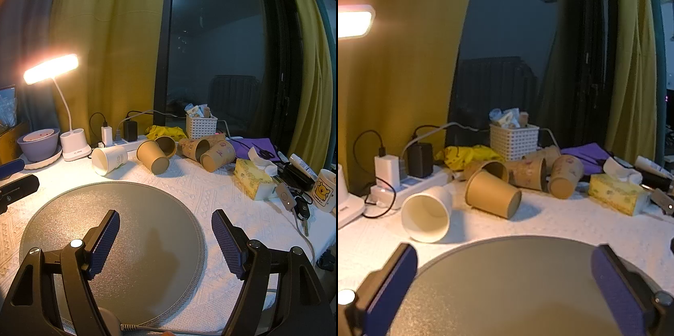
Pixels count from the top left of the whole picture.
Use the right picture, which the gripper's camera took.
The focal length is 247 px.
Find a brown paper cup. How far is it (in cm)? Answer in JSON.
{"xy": [492, 194], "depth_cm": 39.4}
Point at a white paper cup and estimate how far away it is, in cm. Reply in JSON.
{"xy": [427, 218], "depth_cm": 33.6}
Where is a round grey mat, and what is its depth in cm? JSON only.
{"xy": [515, 328], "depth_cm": 20.1}
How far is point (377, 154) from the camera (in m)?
0.43
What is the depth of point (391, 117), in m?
0.43
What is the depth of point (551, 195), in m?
0.50
